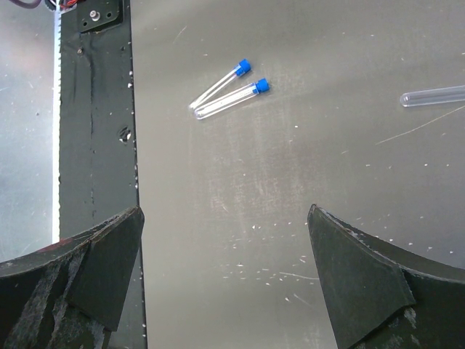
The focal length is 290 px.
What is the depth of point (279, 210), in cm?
28.5
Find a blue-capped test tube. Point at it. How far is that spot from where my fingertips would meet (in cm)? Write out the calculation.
Where the fingertips would meet: at (225, 215), depth ≈ 14.9 cm
Blue-capped test tube: at (243, 68), depth ≈ 31.0 cm
Ahead = object depth − fingertip depth = 31.0 − 14.9 = 16.1 cm
Right of the fingertips ≈ 1.5 cm
Down from the fingertips ≈ -13.8 cm
Total distance = √(ahead² + right² + down²) = √(16.1² + 1.5² + (-13.8)²) = 21.3 cm
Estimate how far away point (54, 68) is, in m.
0.404
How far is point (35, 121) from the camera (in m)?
0.398
